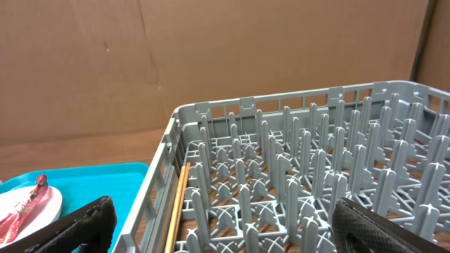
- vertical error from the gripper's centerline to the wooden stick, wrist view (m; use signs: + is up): -0.17
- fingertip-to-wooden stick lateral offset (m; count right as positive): -0.06
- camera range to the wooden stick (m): 0.30
